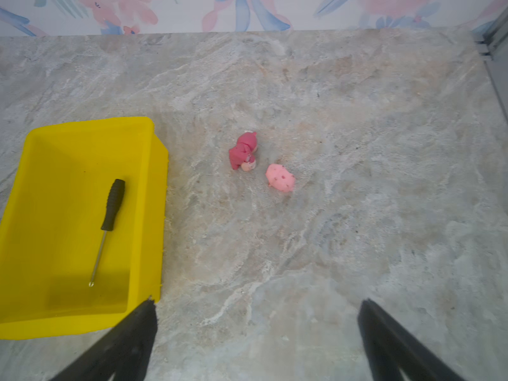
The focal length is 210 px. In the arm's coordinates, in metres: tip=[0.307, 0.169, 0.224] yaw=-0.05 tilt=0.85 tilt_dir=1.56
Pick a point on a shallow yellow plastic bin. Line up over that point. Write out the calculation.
Shallow yellow plastic bin: at (37, 299)
Going straight down, the gripper lands at: (267, 290)
Error right in the picture: about -0.305 m
Error up in the picture: about -0.008 m
Picture right, in the arm's axes = (cos(yaw), sin(yaw)) = (cos(-0.05), sin(-0.05)) = (0.999, -0.050)
Picture up, in the arm's axes = (-sin(yaw), cos(yaw)) = (0.050, 0.999)
Move = error right * picture right + error up * picture up = -0.305 * (0.999, -0.050) + (-0.008) * (0.050, 0.999) = (-0.305, 0.007) m
New position = tip + move = (0.307, 0.169) + (-0.305, 0.007) = (0.002, 0.176) m
Distance to move = sqrt((-0.305)^2 + 0.007^2) = 0.305 m
Already lined up (within 0.02 m)? 0.305 >= 0.02, so no
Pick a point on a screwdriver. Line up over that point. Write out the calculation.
Screwdriver: at (118, 188)
Going straight down, the gripper lands at: (267, 290)
Error right in the picture: about -0.225 m
Error up in the picture: about 0.137 m
Picture right, in the arm's axes = (cos(yaw), sin(yaw)) = (cos(-0.05), sin(-0.05)) = (0.999, -0.050)
Picture up, in the arm's axes = (-sin(yaw), cos(yaw)) = (0.050, 0.999)
Move = error right * picture right + error up * picture up = -0.225 * (0.999, -0.050) + 0.137 * (0.050, 0.999) = (-0.218, 0.148) m
New position = tip + move = (0.307, 0.169) + (-0.218, 0.148) = (0.089, 0.317) m
Distance to move = sqrt((-0.218)^2 + 0.148^2) = 0.263 m
Already lined up (within 0.02 m)? 0.263 >= 0.02, so no
